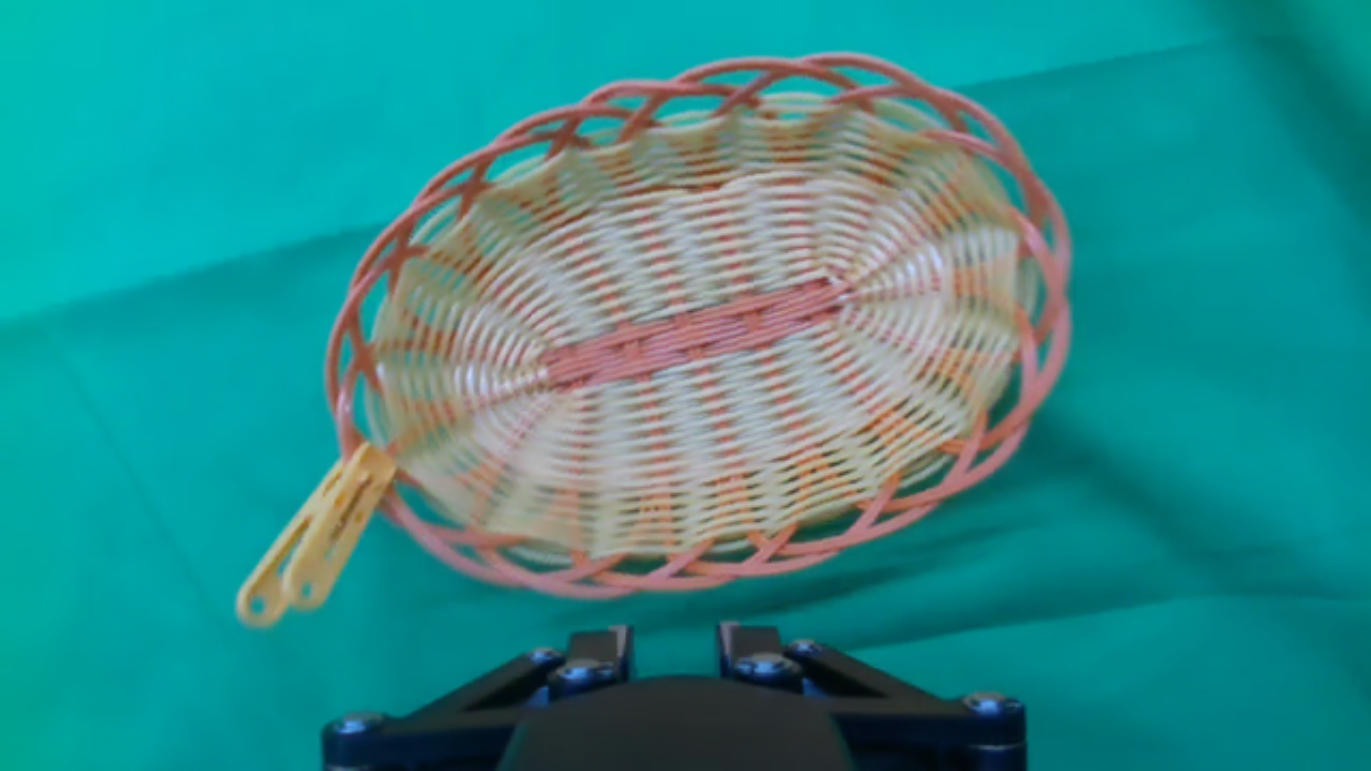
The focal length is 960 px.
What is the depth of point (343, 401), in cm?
28.6
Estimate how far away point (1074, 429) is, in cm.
30.9
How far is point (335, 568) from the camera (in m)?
0.263
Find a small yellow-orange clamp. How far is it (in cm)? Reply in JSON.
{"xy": [315, 538], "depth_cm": 26.1}
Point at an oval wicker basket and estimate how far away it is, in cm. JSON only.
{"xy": [707, 322], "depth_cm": 31.3}
